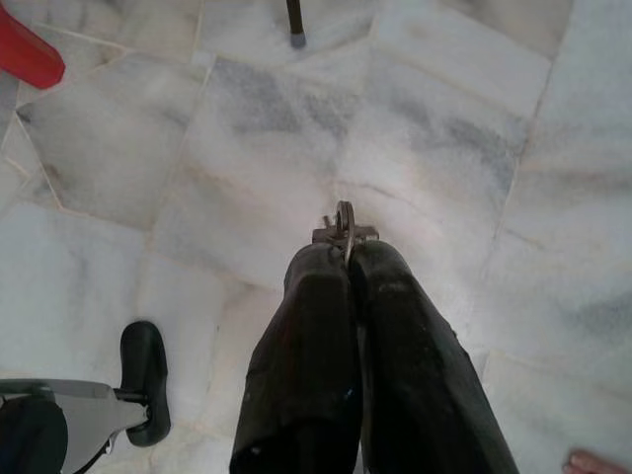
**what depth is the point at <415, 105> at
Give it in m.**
Roughly 0.687 m.

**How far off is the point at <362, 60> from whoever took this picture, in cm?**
Looks like 69.8 cm.

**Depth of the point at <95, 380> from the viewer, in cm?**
About 67.5 cm from the camera.

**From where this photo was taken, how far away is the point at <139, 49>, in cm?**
It's 72.5 cm away.

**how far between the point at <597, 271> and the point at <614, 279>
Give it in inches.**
Somewhere around 1.2 in.

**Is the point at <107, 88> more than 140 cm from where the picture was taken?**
No

